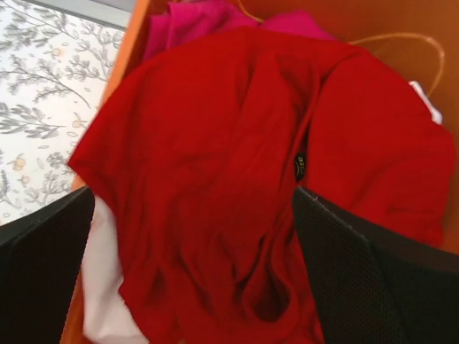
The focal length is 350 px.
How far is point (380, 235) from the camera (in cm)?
9.2
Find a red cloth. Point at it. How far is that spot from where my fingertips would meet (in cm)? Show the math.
Where the fingertips would meet: at (192, 194), depth: about 14.9 cm
Red cloth: at (188, 152), depth: about 20.6 cm
Forward = object depth - fingertip depth = 20.6 - 14.9 = 5.7 cm
Right of the fingertips: about -0.3 cm
Down from the fingertips: about -1.8 cm
Straight-line distance = sqrt(forward^2 + right^2 + down^2) = sqrt(5.7^2 + (-0.3)^2 + (-1.8)^2) = 6.0 cm
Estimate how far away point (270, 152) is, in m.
0.200
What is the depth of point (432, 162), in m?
0.217
